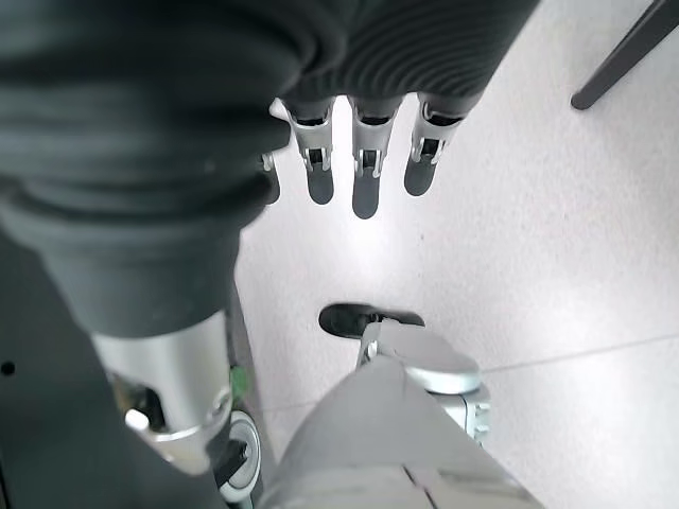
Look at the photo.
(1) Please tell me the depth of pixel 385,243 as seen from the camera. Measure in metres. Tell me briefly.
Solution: From the lens, pixel 385,243 is about 0.625 m away.
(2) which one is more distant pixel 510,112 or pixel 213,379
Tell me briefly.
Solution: Out of pixel 510,112 and pixel 213,379, the one further from the camera is pixel 510,112.
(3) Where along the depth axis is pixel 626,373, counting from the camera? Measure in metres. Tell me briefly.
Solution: Relative to the camera, pixel 626,373 sits at a depth of 0.542 m.
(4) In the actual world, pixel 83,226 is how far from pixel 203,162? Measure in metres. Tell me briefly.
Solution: In the real scene, pixel 83,226 and pixel 203,162 are separated by 0.020 m, point to point.
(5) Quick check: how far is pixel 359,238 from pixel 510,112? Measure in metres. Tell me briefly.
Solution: distance from pixel 359,238 to pixel 510,112 is roughly 0.345 m
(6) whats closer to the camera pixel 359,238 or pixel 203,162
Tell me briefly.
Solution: The nearer to the camera, of pixel 359,238 and pixel 203,162, is pixel 203,162.
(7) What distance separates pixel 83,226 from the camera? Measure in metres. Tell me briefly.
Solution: The camera is separated from pixel 83,226 by 0.051 m.
